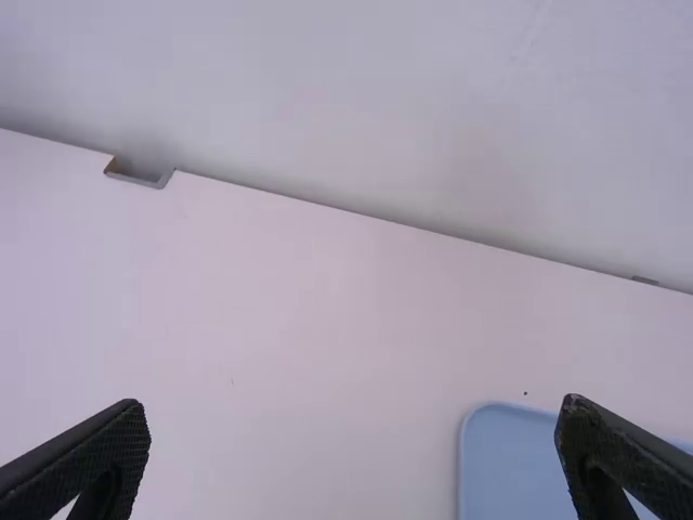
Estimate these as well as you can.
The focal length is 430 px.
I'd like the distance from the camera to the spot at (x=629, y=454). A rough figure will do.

3in

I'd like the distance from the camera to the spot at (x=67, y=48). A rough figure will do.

15in

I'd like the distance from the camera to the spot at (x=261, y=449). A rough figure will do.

12in

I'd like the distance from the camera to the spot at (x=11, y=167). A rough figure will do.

17in

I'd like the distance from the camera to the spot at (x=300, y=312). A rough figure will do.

15in

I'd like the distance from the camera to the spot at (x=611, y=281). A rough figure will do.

19in

